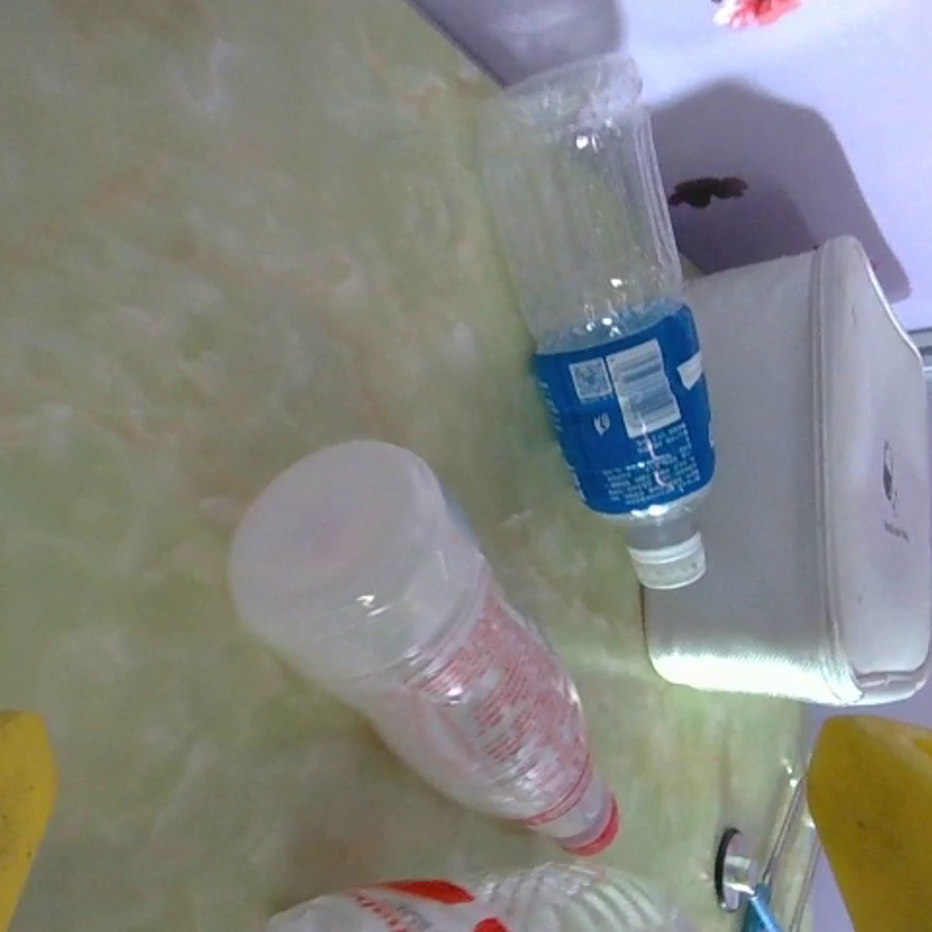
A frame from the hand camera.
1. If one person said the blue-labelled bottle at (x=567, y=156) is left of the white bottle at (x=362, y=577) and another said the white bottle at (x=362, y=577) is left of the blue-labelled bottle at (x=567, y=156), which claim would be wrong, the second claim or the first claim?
the first claim
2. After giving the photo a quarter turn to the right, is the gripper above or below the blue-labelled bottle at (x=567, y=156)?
above
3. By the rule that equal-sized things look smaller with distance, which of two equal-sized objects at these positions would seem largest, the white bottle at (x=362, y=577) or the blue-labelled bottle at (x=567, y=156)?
the white bottle
